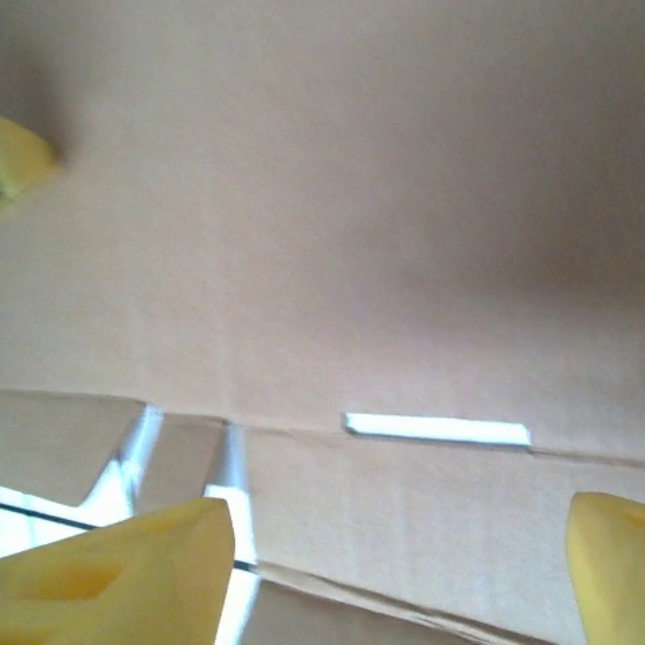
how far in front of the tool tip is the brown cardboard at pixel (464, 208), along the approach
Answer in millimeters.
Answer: 68 mm in the pointing direction.
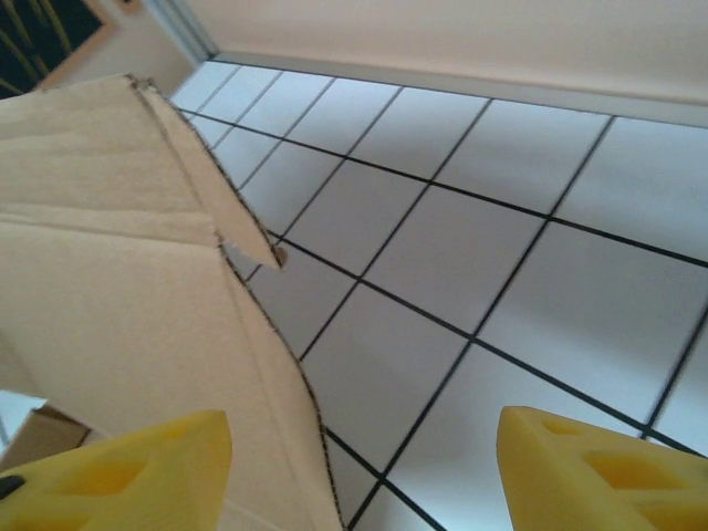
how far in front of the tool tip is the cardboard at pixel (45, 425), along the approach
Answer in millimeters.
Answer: 166 mm in the pointing direction.
